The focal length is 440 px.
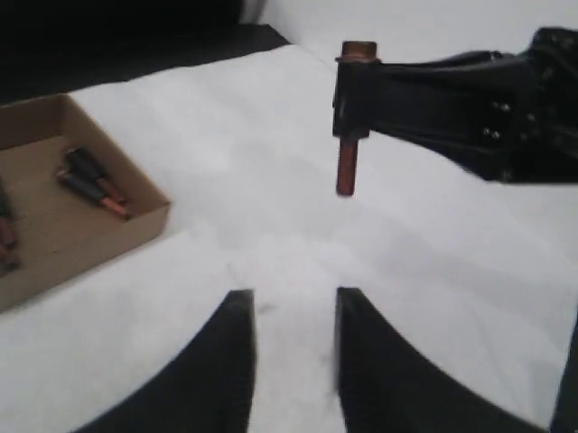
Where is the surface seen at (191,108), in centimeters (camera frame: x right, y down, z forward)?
(-12.1, -10.9, 54.9)

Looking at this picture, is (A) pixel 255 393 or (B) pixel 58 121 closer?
(A) pixel 255 393

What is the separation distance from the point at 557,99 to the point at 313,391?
0.287 meters

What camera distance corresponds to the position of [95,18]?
1.781 feet

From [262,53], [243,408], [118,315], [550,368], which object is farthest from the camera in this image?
[262,53]

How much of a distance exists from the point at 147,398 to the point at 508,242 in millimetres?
652

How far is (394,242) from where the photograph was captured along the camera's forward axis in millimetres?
536

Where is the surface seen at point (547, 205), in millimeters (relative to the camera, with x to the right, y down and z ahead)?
(368, 11, 642)

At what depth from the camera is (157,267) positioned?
39.0 cm

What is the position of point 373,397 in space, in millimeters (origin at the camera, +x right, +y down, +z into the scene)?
(14, 34, 76)

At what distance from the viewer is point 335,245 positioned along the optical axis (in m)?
0.493

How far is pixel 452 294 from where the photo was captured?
1.686 feet

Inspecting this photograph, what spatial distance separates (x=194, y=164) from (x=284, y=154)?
125mm

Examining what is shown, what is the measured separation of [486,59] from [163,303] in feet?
0.968

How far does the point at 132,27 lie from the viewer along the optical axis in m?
0.594

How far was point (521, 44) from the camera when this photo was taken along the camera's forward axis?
583 millimetres

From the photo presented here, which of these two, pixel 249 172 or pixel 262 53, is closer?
pixel 249 172

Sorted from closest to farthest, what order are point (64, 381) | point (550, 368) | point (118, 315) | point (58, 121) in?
point (64, 381) → point (118, 315) → point (58, 121) → point (550, 368)

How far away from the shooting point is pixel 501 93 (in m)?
0.201

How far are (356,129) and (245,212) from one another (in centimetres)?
26.8

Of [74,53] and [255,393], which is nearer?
[255,393]

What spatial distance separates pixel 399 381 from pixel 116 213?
37.8cm

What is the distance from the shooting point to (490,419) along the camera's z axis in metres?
0.062
